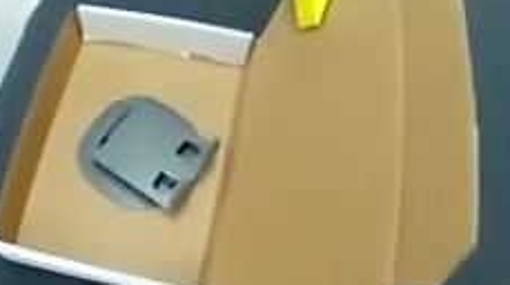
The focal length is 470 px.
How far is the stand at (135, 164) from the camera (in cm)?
34.0
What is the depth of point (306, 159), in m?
0.23
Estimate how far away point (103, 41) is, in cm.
36.7
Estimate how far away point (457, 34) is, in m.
0.15
